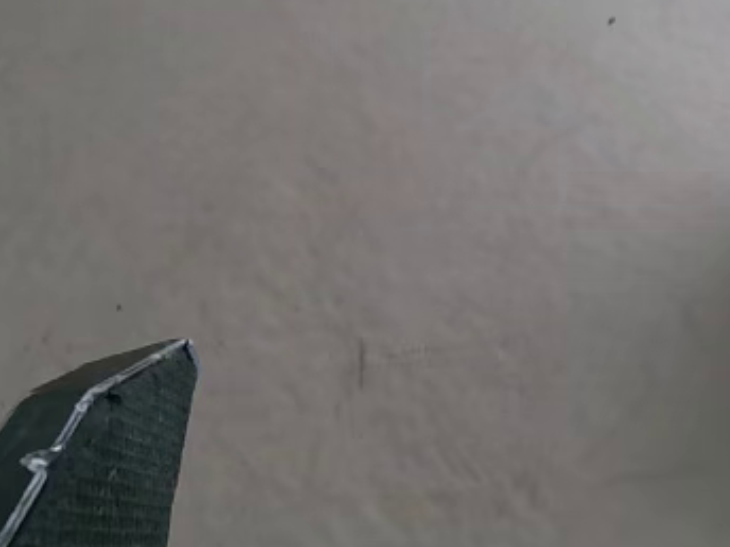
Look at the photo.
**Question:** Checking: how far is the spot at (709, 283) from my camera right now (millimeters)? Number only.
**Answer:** 187

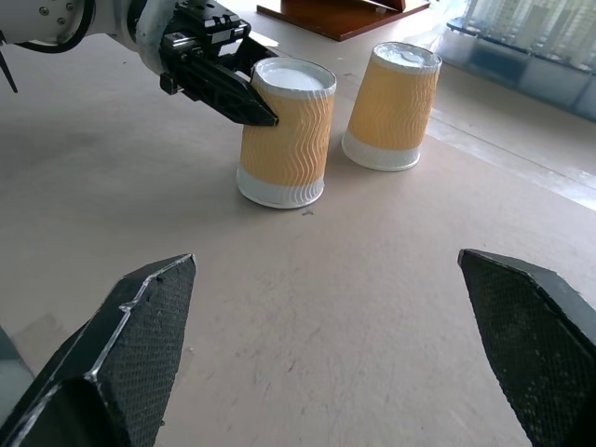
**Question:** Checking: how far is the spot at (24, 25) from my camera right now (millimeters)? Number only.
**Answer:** 236

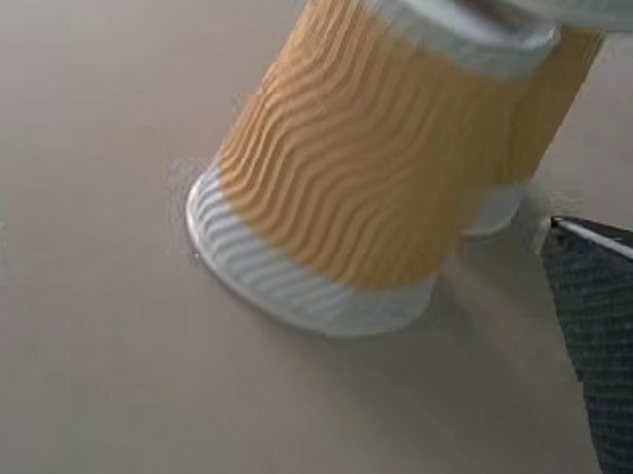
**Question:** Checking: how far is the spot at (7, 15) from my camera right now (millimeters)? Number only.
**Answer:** 254

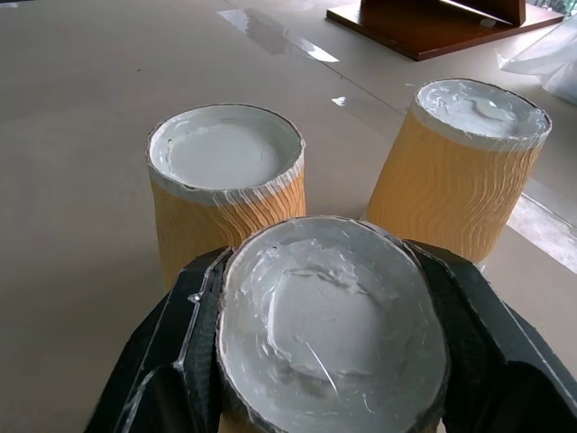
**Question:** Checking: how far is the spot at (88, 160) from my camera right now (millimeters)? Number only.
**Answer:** 251

